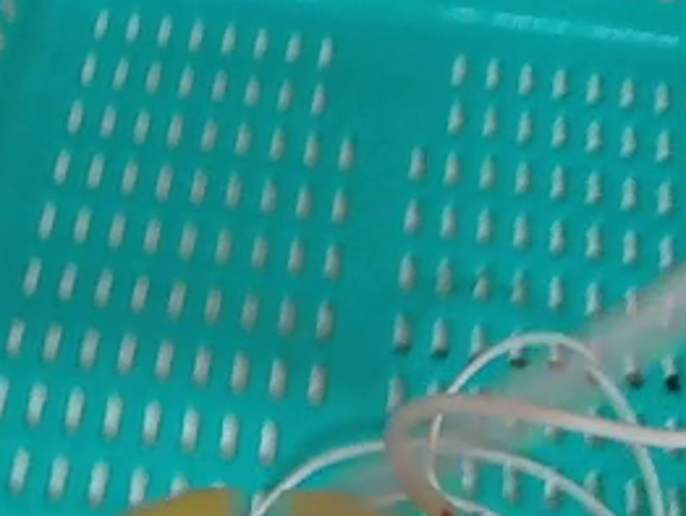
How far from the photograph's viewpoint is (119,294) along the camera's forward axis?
0.244 meters

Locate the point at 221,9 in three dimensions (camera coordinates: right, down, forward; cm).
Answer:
(-3.4, -6.8, 27.9)

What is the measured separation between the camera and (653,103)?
0.279m

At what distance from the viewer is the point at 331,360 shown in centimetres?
24.3

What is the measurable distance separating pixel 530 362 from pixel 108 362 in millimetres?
97

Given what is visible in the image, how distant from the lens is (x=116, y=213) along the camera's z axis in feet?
0.828

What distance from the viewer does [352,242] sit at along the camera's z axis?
25.6cm

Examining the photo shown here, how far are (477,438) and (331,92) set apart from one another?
96 mm

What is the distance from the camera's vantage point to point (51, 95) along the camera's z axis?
26.2 centimetres

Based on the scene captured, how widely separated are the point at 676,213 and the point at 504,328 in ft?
0.182

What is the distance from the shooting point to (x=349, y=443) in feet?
0.775

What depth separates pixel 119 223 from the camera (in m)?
0.253

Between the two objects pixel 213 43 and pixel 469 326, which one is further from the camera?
pixel 213 43

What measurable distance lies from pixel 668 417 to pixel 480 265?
5.4 centimetres

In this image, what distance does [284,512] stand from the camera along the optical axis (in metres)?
0.228

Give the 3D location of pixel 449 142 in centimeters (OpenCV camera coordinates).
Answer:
(2.7, -3.0, 26.9)

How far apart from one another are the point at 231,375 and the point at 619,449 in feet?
0.289

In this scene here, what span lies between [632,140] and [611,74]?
0.019 meters

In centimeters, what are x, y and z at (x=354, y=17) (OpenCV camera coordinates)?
(0.3, -6.6, 28.2)
